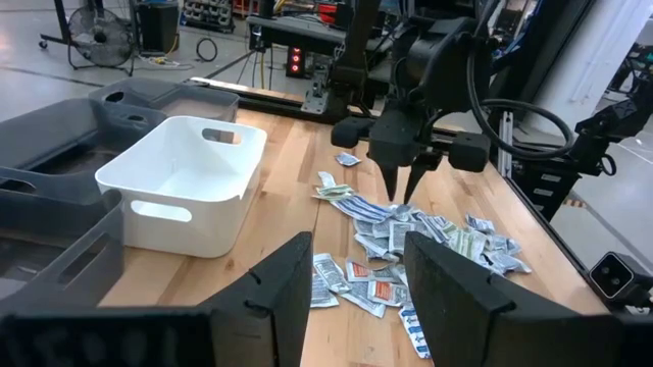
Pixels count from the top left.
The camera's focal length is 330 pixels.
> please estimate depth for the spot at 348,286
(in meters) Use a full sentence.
The distance from the camera to the spot at 348,286 is 0.313 m.
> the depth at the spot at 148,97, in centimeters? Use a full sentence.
The camera is separated from the spot at 148,97 by 56.2 cm.
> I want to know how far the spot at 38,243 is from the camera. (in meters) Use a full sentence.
Measured from the camera, the spot at 38,243 is 0.311 m away.
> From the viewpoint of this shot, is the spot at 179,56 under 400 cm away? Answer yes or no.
Yes
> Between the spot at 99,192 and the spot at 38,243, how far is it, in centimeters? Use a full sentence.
The vector from the spot at 38,243 to the spot at 99,192 has a length of 9.2 cm.
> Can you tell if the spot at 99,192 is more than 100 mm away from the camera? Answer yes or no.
Yes
